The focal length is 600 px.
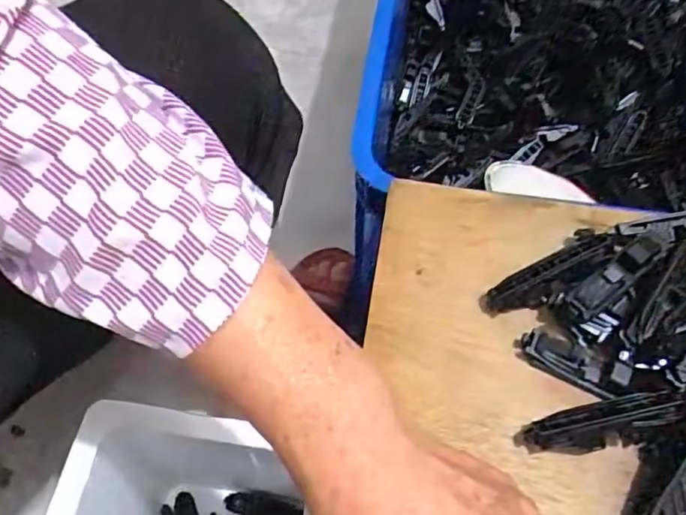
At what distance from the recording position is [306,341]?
219mm

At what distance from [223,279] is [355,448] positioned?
0.077m

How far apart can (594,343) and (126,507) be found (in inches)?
15.00

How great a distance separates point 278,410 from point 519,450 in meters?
0.162

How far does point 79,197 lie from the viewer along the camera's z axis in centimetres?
20.5

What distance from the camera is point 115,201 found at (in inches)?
8.07

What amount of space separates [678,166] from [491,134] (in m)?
0.204

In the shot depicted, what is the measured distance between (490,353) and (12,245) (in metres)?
0.248

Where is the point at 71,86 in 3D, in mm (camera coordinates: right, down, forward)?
(-94, -59, 207)

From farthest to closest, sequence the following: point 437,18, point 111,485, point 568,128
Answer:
1. point 437,18
2. point 568,128
3. point 111,485

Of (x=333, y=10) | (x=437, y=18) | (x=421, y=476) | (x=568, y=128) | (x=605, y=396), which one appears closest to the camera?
(x=421, y=476)

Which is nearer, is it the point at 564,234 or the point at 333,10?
the point at 564,234

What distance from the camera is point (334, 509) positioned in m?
0.216

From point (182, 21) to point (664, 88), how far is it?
0.578 m

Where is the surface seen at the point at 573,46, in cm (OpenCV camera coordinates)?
(28.8, -26.3, 74.6)

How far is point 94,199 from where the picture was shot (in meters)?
0.205

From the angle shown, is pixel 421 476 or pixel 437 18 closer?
pixel 421 476

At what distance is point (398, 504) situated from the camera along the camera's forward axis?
0.704ft

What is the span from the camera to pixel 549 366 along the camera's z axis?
1.079ft

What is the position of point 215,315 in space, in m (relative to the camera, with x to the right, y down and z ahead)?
(-0.045, 0.021, 0.211)

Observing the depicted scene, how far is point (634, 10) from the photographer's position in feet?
2.399

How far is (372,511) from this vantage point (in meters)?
0.213

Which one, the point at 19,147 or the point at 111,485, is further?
the point at 111,485
